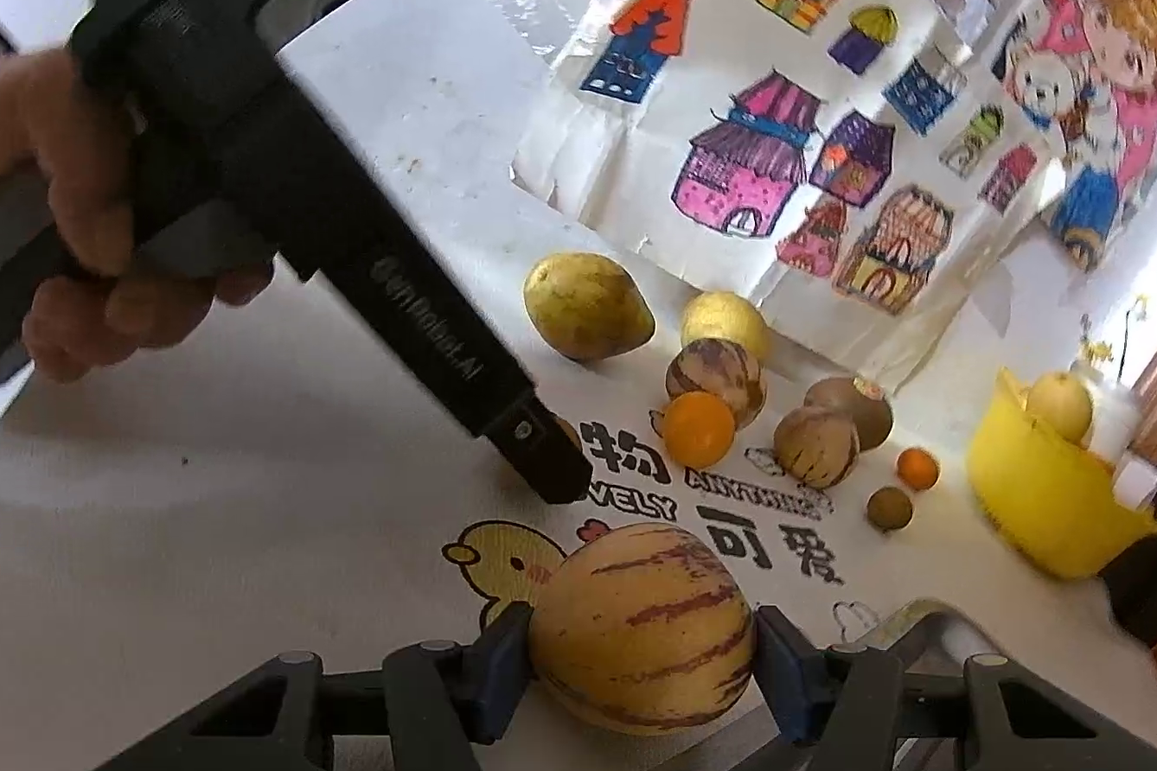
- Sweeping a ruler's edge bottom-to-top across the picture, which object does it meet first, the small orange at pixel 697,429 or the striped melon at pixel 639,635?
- The striped melon
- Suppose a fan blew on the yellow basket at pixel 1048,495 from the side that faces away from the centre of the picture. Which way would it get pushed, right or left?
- Left
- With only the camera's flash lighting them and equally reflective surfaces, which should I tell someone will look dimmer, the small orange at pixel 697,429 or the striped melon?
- The small orange
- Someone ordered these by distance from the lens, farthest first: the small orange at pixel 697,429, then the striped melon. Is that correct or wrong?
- Correct
